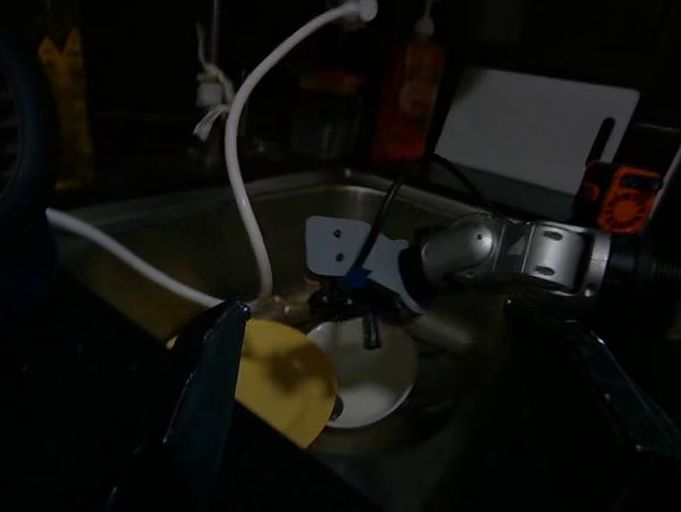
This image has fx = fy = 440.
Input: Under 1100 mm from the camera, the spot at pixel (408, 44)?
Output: yep
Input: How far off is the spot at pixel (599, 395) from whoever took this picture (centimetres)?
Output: About 7.1 cm.
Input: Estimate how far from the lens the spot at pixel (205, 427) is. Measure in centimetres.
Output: About 7.7 cm.
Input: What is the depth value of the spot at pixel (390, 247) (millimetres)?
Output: About 336 mm from the camera.
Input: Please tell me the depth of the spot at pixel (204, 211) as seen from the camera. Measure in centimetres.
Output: It's 49.7 cm away.
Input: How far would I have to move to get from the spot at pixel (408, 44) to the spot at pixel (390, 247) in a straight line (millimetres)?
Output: About 491 mm, straight-line.
